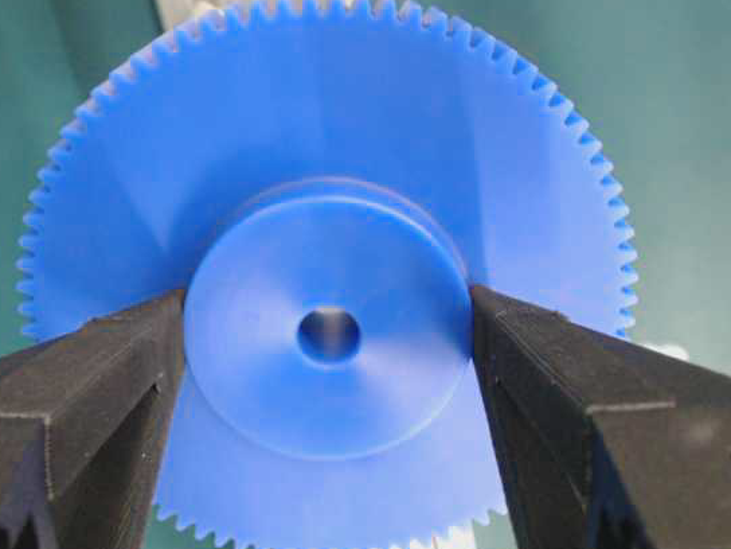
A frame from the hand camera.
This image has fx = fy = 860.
Query: Next, the distance between the large gear @ [328, 147] and the spot at pixel [673, 361]. [cm] No need to be exact. Just the number.
Result: 7
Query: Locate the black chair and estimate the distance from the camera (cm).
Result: no black chair in view
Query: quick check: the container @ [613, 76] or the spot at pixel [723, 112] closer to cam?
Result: no container in this image
